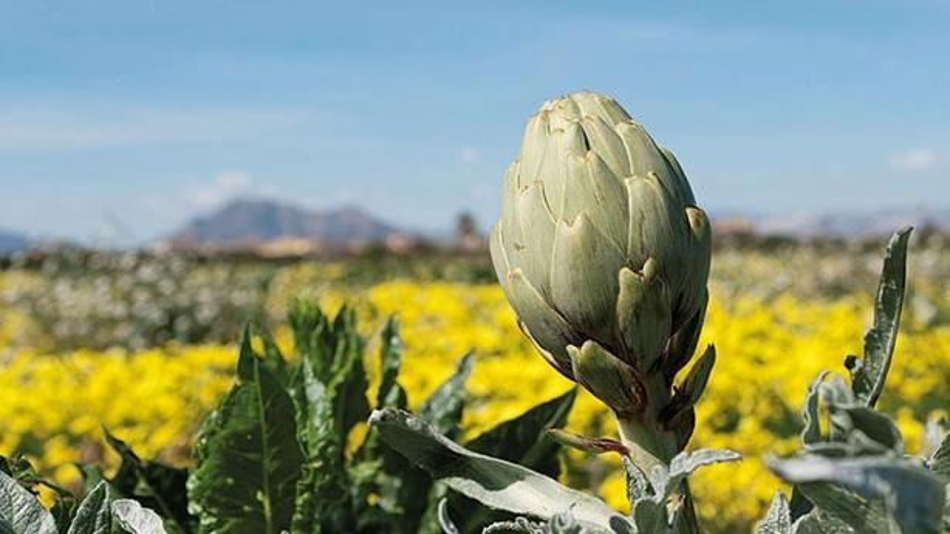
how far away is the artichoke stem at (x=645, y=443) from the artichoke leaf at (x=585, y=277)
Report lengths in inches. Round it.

around 3in

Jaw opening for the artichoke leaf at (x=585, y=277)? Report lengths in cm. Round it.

around 2cm

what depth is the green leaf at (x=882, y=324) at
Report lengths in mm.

around 590mm

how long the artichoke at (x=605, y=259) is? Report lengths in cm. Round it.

around 12cm

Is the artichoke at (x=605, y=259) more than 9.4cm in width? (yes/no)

no

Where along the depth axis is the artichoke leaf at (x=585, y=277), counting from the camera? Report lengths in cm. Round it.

around 57cm

